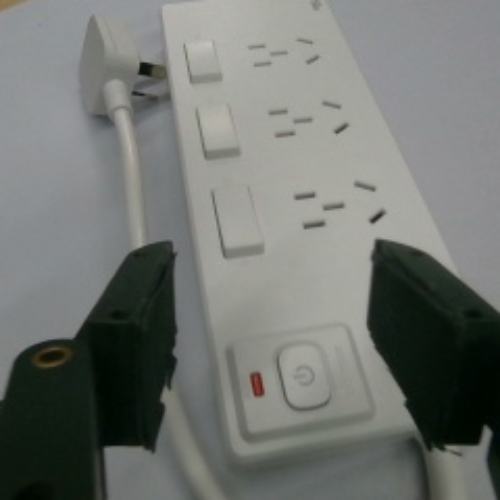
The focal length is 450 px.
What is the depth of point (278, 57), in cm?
20.6
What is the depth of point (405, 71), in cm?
23.9
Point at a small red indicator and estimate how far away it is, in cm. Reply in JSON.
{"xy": [253, 376], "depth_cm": 13.1}
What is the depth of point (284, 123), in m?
0.185
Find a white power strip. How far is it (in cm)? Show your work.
Position in the image: (301, 184)
Edge pixels: (195, 237), (421, 200)
Apparent span = √((421 − 195)² + (237 − 200)²) = 229 px
Physical span ≈ 8.4 cm
Distance from the camera = focal length × physical span / apparent span = 450 × 8.4 / 229 = 16.5 cm
